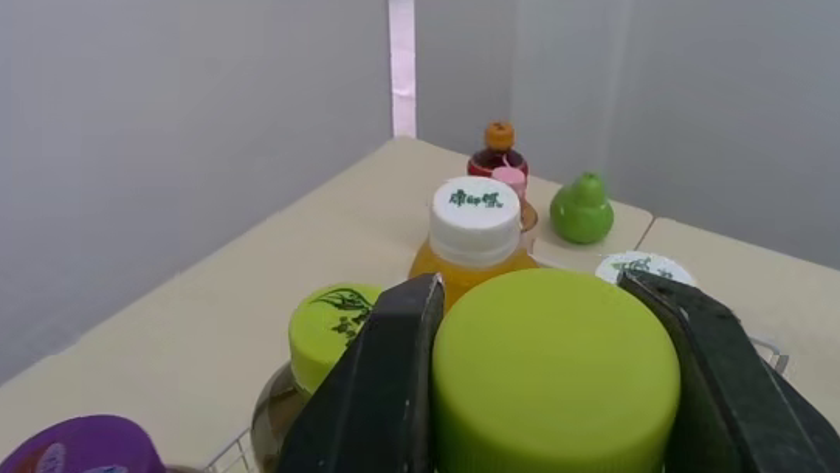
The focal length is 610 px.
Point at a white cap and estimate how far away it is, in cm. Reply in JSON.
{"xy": [475, 214], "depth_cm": 19.8}
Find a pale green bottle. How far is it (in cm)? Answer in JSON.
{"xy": [558, 377], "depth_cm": 7.1}
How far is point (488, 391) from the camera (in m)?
0.071
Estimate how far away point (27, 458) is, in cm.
13.0
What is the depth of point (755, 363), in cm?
6.9
